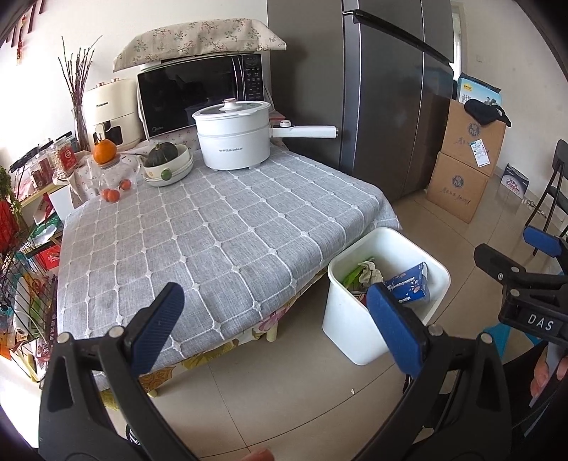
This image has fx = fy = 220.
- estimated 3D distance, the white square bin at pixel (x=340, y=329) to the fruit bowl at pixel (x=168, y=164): 61.4 cm
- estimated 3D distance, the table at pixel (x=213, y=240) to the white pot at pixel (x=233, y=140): 29.6 cm
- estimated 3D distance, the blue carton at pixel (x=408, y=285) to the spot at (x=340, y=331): 18.6 cm
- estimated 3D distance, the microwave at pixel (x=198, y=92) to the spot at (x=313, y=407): 99.3 cm
